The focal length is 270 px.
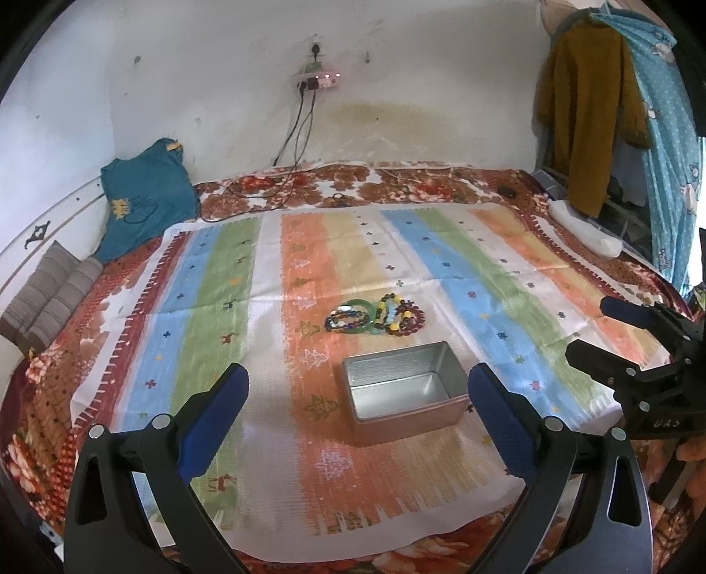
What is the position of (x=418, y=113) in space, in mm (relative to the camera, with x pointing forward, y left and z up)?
(970, -260, 770)

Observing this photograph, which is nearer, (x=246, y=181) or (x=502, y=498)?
(x=502, y=498)

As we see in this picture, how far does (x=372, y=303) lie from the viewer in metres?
0.50

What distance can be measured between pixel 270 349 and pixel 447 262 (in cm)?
44.1

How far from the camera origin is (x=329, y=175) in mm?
1016

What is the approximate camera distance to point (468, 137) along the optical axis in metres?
1.06

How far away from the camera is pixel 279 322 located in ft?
1.47

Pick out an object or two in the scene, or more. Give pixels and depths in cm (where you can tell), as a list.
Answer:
- striped cloth (508, 309): 49.5 cm
- green bangle (367, 326)
- grey striped cushion (49, 296)
- teal garment (146, 199): 71.6 cm

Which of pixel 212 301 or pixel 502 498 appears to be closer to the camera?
pixel 502 498

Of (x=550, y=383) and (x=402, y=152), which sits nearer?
(x=550, y=383)

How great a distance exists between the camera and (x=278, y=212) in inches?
32.10

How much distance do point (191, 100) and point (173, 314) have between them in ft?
3.11

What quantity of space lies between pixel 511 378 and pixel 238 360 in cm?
42.4

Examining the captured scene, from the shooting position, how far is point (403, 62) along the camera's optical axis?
0.81 meters

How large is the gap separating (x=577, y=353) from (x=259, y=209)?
2.979 ft

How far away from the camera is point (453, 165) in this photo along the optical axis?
1135 mm

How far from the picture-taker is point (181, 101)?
2.430ft

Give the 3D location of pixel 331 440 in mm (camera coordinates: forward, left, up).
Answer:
(289, 32, -179)
